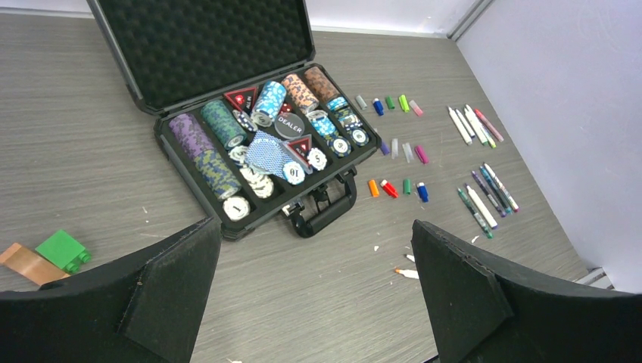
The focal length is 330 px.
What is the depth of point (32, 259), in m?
0.37
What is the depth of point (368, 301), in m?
0.52
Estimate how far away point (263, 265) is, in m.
0.49
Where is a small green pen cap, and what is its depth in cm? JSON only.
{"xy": [402, 97], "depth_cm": 74.7}
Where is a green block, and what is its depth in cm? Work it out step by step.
Position in the image: (60, 249)
Endpoints: (48, 239), (80, 264)
Span in the image = sqrt((80 - 48)^2 + (264 - 239)^2) = 41 px
Actual span: about 4.6 cm
Distance = focal length * actual span / span in the image = 330 * 4.6 / 41 = 37.0 cm
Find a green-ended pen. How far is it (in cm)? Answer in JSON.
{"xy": [462, 194], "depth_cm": 69.2}
